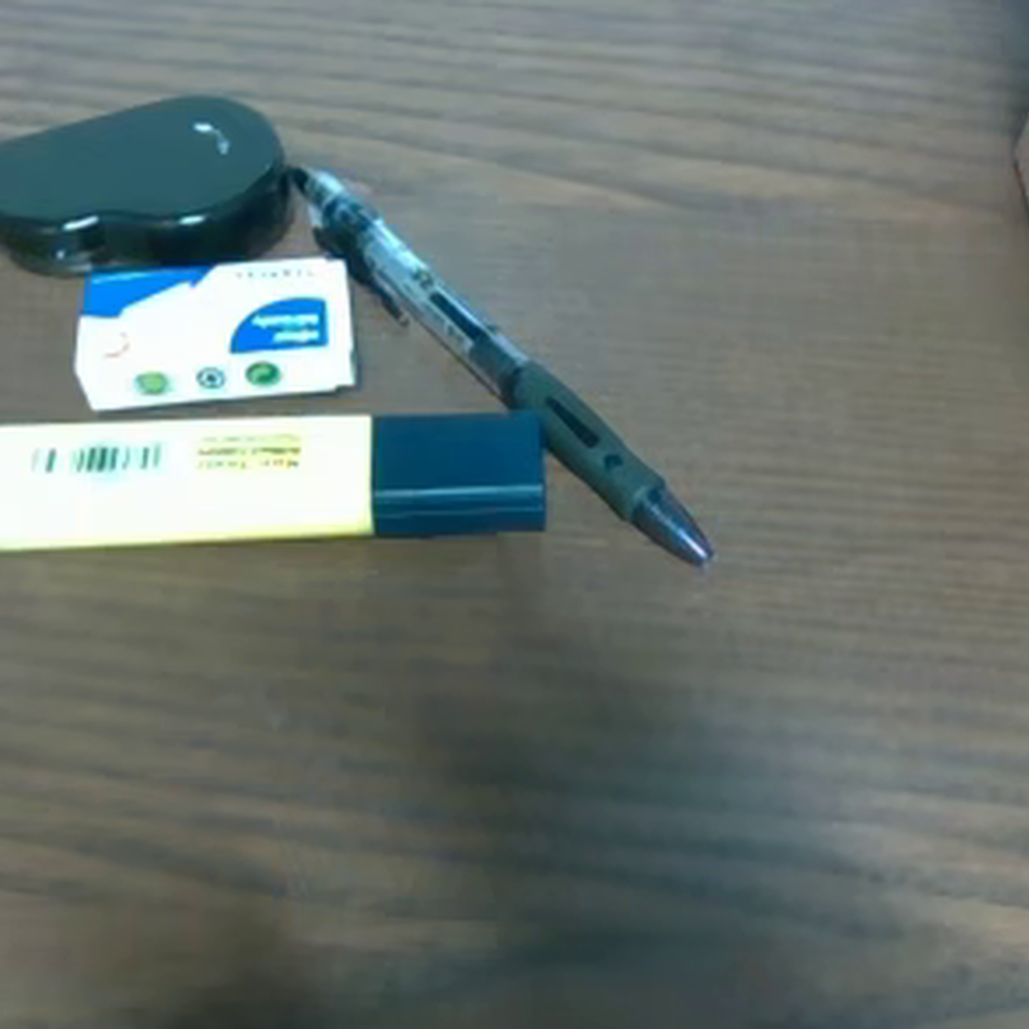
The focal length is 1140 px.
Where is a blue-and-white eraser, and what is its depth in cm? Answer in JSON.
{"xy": [208, 334], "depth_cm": 23.3}
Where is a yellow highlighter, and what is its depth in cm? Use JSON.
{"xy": [236, 481], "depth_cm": 21.5}
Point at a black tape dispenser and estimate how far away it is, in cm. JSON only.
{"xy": [110, 176], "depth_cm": 25.5}
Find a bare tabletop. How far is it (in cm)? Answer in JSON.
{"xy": [425, 806], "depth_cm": 19.9}
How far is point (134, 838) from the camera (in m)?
0.195
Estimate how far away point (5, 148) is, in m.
0.261
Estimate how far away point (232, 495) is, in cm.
21.5
